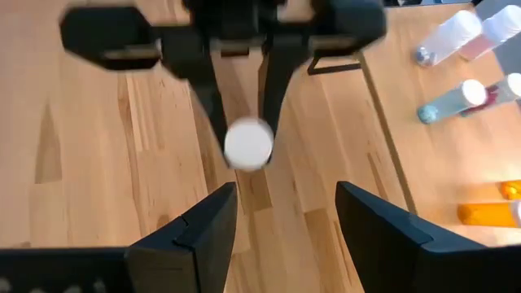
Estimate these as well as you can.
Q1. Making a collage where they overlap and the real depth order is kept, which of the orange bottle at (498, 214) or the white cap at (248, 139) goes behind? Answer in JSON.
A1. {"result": "the orange bottle"}

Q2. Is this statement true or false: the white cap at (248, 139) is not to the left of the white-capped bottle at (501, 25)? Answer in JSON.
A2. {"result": "false"}

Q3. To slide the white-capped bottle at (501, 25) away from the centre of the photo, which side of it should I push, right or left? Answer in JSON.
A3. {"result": "left"}

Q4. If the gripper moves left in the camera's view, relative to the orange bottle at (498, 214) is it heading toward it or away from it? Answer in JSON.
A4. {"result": "away from it"}

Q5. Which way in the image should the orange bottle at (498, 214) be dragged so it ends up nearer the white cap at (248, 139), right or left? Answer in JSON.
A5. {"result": "left"}

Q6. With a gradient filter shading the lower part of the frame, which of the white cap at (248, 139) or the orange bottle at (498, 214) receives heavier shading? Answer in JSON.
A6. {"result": "the orange bottle"}

